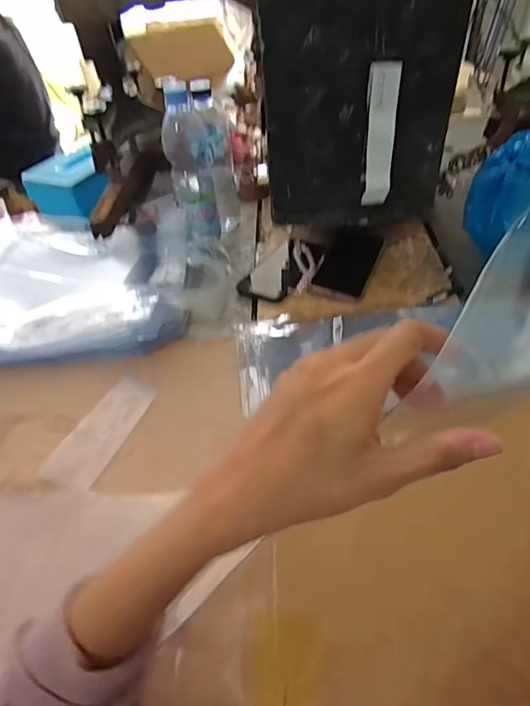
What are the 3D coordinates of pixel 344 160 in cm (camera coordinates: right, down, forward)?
(9.3, -22.2, 52.3)

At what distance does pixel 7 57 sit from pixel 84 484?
184.1 cm

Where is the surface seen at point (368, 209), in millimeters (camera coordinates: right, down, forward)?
(129, -178, 559)

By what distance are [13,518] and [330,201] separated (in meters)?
0.488

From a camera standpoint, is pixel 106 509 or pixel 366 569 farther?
pixel 106 509

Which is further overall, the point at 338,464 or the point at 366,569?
the point at 366,569

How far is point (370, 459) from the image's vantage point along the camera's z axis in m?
0.193

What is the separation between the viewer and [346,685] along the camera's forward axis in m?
0.321

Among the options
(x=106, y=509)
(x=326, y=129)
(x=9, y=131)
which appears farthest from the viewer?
(x=9, y=131)

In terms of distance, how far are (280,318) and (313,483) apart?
18.35 inches

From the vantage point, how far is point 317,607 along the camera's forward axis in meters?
0.356

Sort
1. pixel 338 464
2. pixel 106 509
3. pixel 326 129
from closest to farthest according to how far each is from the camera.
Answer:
pixel 338 464
pixel 106 509
pixel 326 129

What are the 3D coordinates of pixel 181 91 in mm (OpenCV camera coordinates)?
(-116, -366, 643)

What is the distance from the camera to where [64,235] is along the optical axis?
2.467ft

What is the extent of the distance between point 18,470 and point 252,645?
0.301 m

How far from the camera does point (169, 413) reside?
0.526m

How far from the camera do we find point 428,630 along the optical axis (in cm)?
33.2

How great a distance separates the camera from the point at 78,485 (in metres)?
0.464

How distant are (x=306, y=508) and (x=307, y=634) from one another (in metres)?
0.211

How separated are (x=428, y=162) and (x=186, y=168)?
14.90 inches

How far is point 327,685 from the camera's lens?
322 mm

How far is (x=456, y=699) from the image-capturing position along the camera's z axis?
303mm

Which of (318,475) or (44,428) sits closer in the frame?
(318,475)
